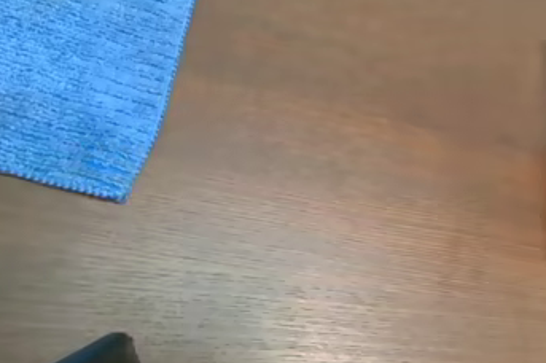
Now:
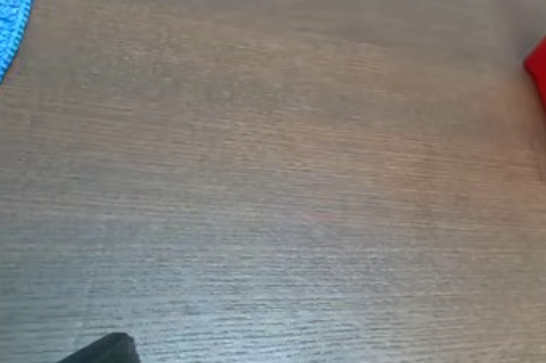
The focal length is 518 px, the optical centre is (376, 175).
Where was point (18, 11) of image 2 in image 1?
[161, 98]
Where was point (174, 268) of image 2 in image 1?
[255, 313]
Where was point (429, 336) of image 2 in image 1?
out of view
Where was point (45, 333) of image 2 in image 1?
[168, 353]
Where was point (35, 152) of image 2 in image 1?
[167, 215]
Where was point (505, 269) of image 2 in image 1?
[502, 335]
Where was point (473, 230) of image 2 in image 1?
[482, 300]
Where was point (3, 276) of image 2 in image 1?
[144, 309]
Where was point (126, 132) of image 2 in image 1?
[230, 202]
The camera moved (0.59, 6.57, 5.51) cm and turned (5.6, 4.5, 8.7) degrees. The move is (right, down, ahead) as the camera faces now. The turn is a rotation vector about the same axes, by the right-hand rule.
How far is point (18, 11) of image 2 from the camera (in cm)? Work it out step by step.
In image 1: (161, 98)
Lens distortion: small
Corrected for the turn = (161, 98) rotated by (-5.6, -4.5, -8.7) degrees = (108, 185)
Parallax in y = 185 - 11 = 174 px
Pixels from centre = 185 - 175 = 10 px
Depth = (focal length · move down - pixels from centre · move ahead) / parallax = (518 · 6.57 - 10 · 5.51) / 174 = (3403.26 - 55.1) / 174 = 3348.16 / 174 = 19.2 cm
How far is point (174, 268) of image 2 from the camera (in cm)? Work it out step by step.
In image 1: (255, 313)
Lens distortion: small
Corrected for the turn = (255, 313) rotated by (-5.6, -4.5, -8.7) degrees = (234, 393)
Parallax in y = 393 - 268 = 125 px
Pixels from centre = 393 - 175 = 218 px
Depth = (focal length · move down - pixels from centre · move ahead) / parallax = (518 · 6.57 - 218 · 5.51) / 125 = (3403.26 - 1201.18) / 125 = 2202.08 / 125 = 17.6 cm
